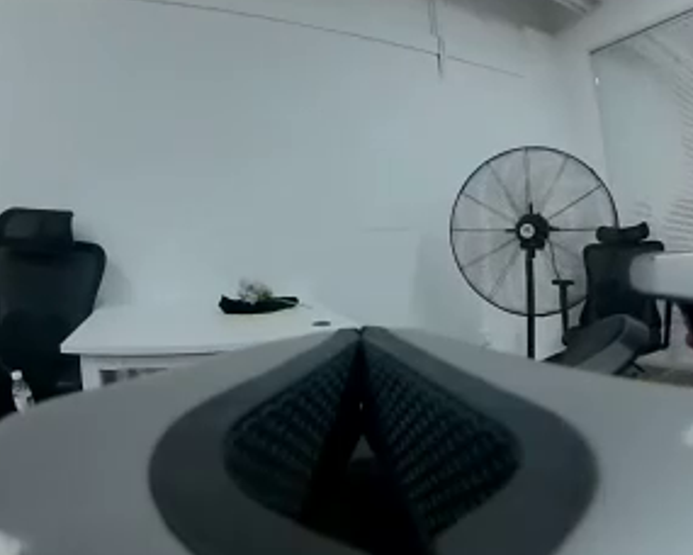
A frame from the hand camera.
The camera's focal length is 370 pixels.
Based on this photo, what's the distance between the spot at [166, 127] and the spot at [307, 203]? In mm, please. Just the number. 747
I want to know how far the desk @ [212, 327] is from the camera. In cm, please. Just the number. 128.4
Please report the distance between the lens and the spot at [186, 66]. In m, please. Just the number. 1.431
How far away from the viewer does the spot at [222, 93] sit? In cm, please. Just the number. 151.5
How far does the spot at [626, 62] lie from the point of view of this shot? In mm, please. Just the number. 2030
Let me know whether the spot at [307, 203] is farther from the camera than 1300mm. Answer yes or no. Yes.
